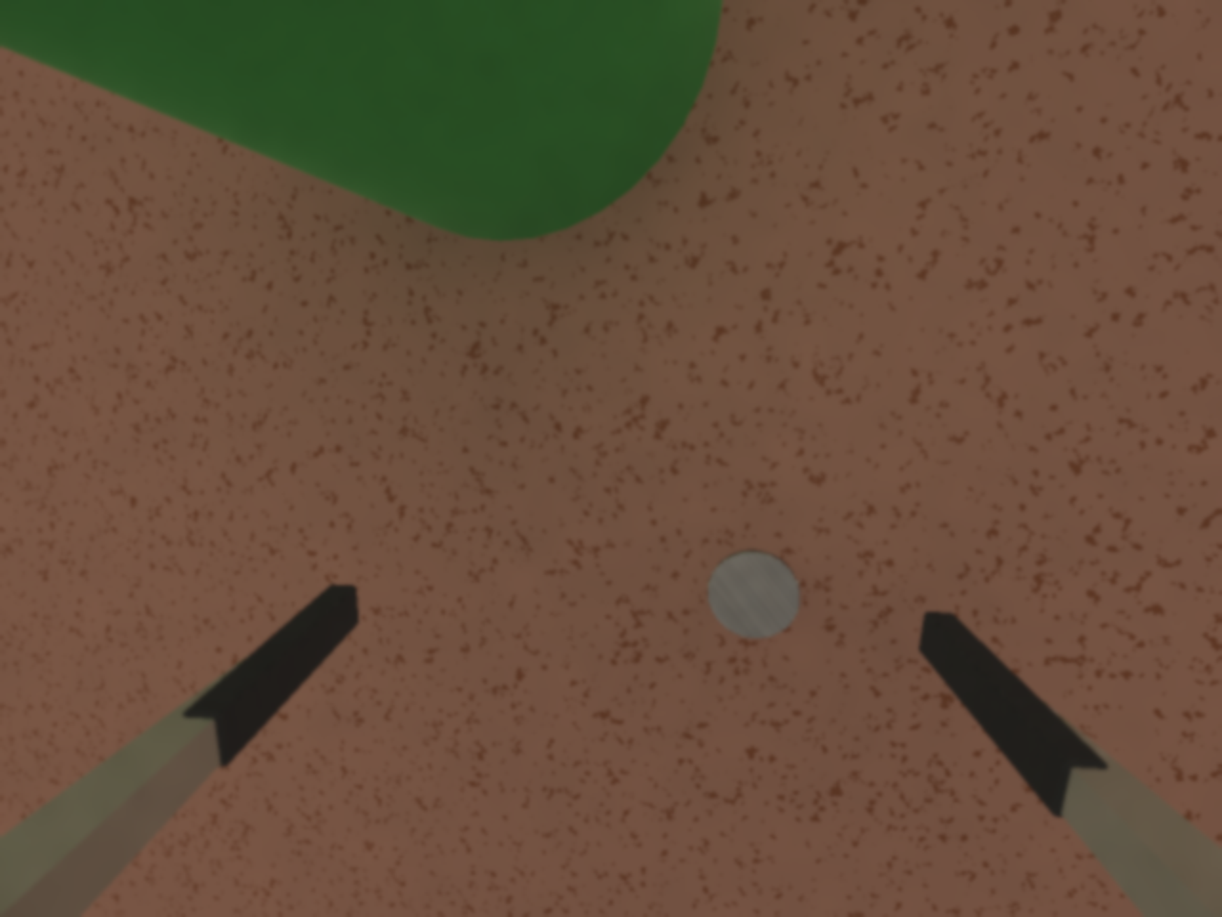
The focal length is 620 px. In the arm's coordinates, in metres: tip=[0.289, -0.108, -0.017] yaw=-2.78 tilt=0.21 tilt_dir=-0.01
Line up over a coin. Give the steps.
Coin: pixel (753, 595)
Where the gripper would land: (654, 579)
Error right in the picture ≈ 0.022 m
Error up in the picture ≈ 0.000 m
Picture right, in the arm's axes = (cos(yaw), sin(yaw)) = (cos(-2.78), sin(-2.78)) = (-0.935, -0.354)
Picture up, in the arm's axes = (-sin(yaw), cos(yaw)) = (0.354, -0.935)
Move = error right · picture right + error up · picture up = 0.022 · (-0.935, -0.354) + 0.000 · (0.354, -0.935) = (-0.021, -0.008) m
Goal = tip + move = (0.289, -0.108) + (-0.021, -0.008) = (0.268, -0.116) m
Length of the move = √((-0.021)² + (-0.008)²) = 0.022 m
Lined up already (within 0.02 m)? 0.022 ≥ 0.02, so no
